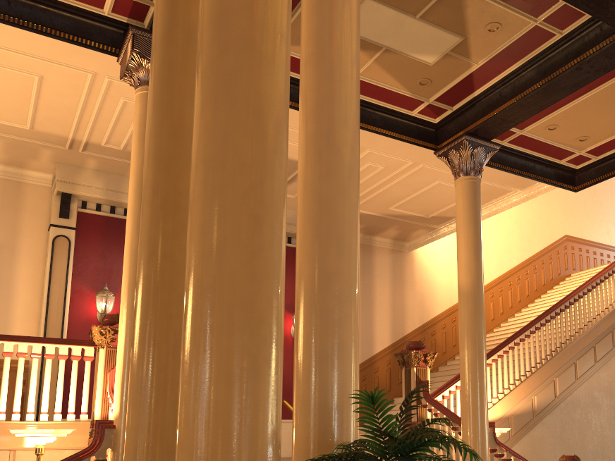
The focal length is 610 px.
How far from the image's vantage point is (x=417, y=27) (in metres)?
6.89

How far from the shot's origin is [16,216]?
418 inches

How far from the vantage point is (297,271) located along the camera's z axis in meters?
3.33

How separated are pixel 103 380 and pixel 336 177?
4.54 meters

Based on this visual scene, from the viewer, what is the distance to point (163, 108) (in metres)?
3.10

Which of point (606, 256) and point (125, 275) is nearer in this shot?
point (125, 275)

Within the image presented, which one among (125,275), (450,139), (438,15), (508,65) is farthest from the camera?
(450,139)

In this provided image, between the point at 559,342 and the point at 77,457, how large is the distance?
8.14 metres

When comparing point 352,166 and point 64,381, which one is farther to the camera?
point 64,381

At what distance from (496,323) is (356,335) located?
497 inches

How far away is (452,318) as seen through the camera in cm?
1424

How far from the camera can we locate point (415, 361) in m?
8.64

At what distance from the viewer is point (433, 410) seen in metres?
8.28

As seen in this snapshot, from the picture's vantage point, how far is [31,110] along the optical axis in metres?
8.98

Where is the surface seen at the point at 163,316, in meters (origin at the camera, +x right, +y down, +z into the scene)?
(-0.63, 0.38, 2.75)

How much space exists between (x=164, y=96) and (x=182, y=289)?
94 cm

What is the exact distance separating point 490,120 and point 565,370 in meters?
4.93

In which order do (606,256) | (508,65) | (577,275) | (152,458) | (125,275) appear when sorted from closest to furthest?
1. (152,458)
2. (125,275)
3. (508,65)
4. (577,275)
5. (606,256)

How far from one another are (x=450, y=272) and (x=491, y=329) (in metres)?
1.83

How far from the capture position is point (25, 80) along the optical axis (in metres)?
8.34

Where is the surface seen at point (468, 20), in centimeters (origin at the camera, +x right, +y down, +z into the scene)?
(168, -218, 676)

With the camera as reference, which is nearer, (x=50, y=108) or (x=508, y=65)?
(x=508, y=65)

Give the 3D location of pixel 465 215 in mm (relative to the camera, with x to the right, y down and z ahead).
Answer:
(2139, -206, 8281)
